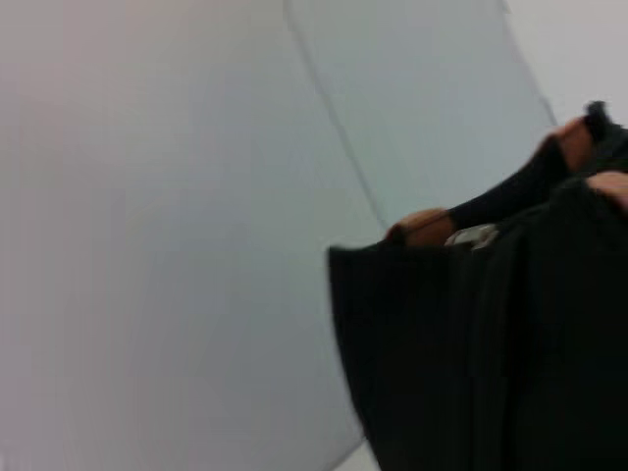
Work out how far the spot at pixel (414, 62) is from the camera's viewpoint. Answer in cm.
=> Somewhere near 74.5 centimetres.
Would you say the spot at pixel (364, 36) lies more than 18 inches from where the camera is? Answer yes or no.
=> yes
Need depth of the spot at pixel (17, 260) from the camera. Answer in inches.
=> About 16.9 inches.
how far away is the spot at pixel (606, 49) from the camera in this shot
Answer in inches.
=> Its depth is about 37.2 inches.
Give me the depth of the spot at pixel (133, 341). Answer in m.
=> The depth is 0.478 metres.
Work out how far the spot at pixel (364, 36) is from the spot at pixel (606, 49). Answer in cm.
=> approx 48.2 centimetres
